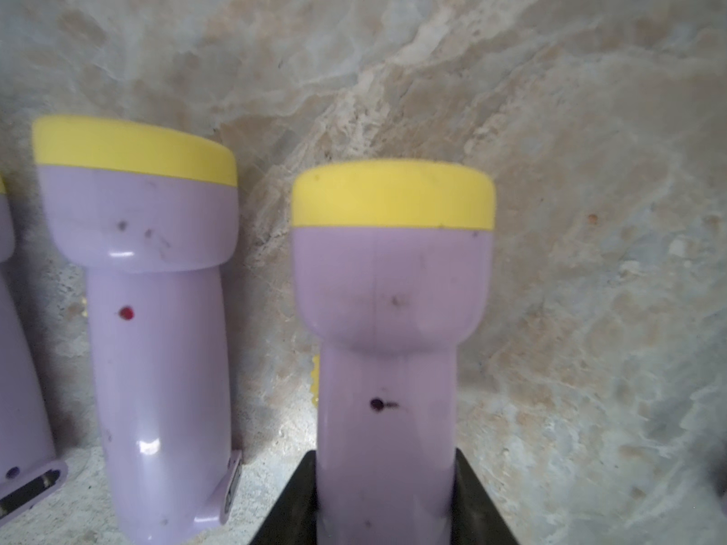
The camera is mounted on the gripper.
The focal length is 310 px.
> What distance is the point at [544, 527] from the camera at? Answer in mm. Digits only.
122
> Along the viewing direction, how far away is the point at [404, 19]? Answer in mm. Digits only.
111
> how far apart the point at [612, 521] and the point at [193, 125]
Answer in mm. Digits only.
227
